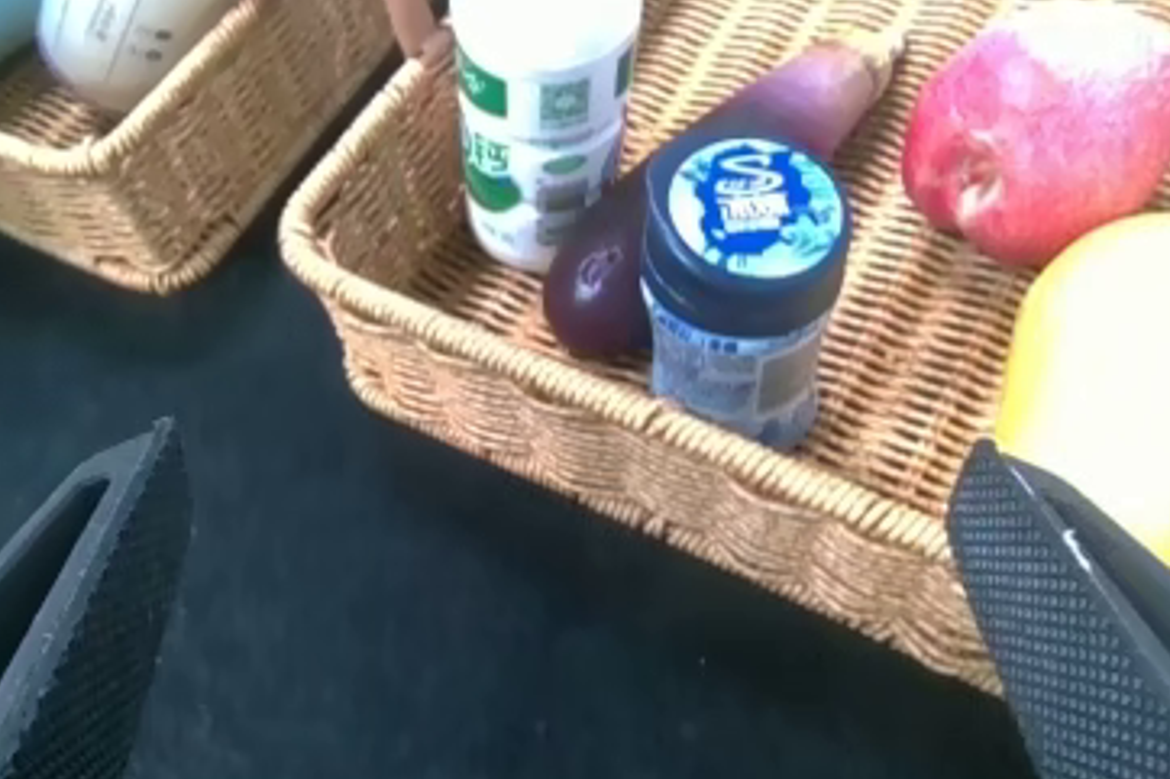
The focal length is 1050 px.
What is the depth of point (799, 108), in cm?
32.4
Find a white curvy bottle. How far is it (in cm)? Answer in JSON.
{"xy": [544, 4], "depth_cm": 26.2}
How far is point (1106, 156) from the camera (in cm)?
27.7
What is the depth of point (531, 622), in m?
0.307
